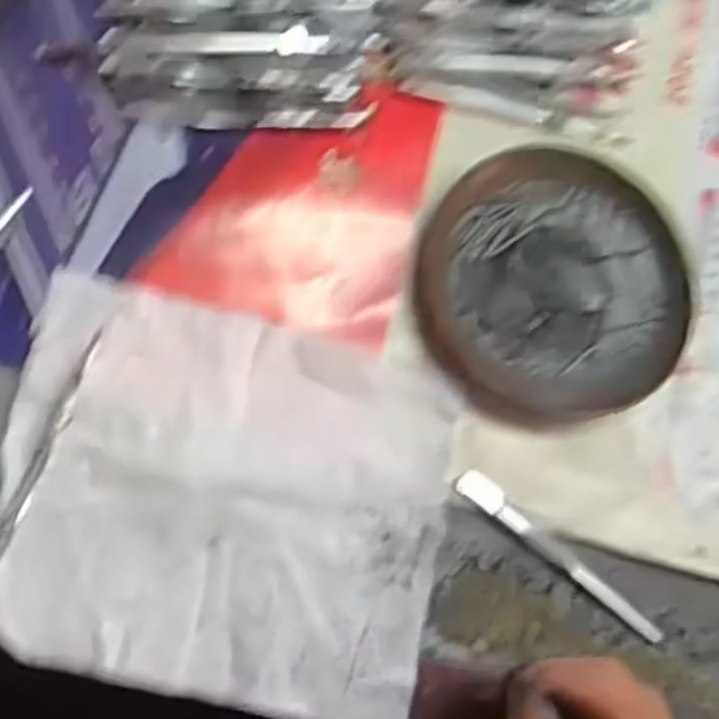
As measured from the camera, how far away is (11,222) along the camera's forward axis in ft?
1.165

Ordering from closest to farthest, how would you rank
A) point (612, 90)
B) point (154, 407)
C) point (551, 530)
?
point (154, 407), point (551, 530), point (612, 90)

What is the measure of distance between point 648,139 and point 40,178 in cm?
27.7

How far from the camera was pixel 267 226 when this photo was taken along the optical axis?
1.253ft

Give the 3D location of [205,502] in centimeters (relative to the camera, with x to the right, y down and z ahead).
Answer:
(-6.1, 5.6, 34.0)

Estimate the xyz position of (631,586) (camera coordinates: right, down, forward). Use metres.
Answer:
(0.110, 0.094, 0.382)

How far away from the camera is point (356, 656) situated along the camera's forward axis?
1.119 feet

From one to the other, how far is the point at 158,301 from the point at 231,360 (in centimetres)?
3.9

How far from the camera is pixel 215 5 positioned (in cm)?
38.3

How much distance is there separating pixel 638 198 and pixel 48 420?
0.905ft

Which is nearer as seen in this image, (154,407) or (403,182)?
(154,407)

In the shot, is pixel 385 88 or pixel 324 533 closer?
pixel 324 533

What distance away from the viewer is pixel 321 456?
35.8cm

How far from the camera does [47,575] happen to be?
12.56 inches

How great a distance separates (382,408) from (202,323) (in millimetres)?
83

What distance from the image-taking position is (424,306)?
0.387 metres

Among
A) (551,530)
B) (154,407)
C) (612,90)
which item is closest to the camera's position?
(154,407)

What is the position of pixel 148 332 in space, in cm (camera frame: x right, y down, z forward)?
(-8.7, -1.1, 35.5)

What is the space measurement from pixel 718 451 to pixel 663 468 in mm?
27

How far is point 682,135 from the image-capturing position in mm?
443

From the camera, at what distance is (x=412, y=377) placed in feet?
1.248

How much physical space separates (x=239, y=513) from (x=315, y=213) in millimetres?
136

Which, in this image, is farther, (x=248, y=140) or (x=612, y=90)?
(x=612, y=90)
